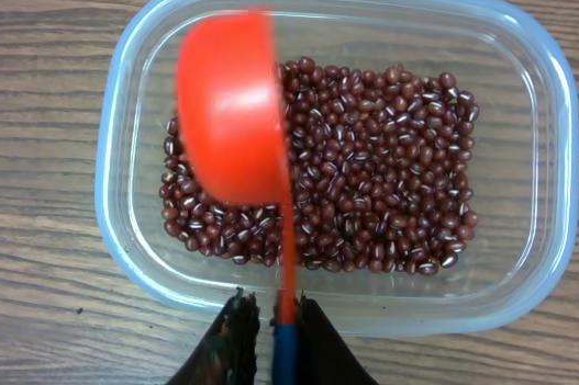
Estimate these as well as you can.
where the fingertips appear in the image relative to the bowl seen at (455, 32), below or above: below
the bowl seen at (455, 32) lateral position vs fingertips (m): 0.10 to the right
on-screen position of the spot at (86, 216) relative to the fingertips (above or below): above
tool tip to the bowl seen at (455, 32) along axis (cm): 14
